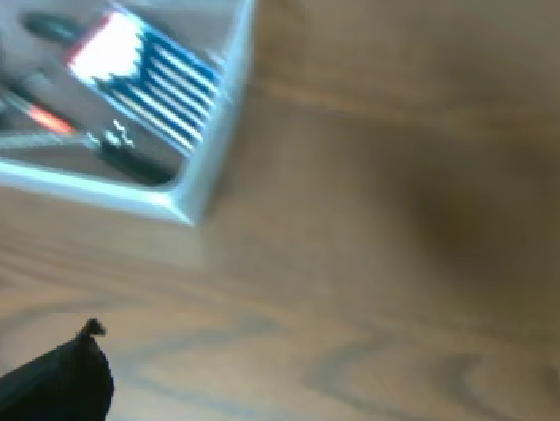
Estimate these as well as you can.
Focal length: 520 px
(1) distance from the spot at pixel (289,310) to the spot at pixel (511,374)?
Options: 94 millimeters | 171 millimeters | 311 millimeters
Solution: 171 millimeters
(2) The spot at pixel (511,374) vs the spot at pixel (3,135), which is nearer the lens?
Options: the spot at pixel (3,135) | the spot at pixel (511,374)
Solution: the spot at pixel (511,374)
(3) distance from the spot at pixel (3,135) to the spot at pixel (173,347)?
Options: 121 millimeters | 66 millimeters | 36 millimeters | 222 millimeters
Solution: 222 millimeters
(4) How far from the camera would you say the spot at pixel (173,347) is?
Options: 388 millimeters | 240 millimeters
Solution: 388 millimeters
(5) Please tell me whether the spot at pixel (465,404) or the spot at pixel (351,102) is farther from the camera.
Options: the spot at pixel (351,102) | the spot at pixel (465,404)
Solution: the spot at pixel (351,102)
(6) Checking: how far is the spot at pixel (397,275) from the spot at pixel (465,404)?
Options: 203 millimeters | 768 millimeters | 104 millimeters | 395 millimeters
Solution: 104 millimeters
